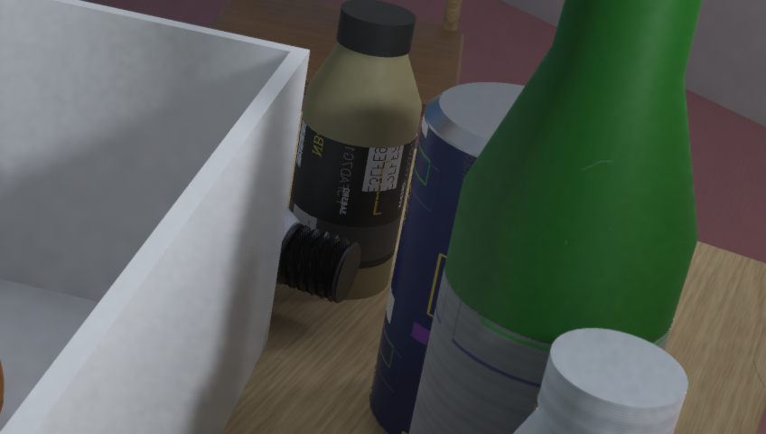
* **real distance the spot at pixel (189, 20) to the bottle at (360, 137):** 319.1 cm
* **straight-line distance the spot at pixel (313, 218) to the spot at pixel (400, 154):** 4.4 cm
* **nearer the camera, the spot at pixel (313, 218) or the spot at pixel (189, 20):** the spot at pixel (313, 218)
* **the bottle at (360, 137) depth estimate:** 50.3 cm
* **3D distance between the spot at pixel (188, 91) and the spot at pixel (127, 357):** 18.0 cm
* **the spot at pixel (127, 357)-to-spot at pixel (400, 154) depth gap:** 22.2 cm
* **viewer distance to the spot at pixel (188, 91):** 45.5 cm
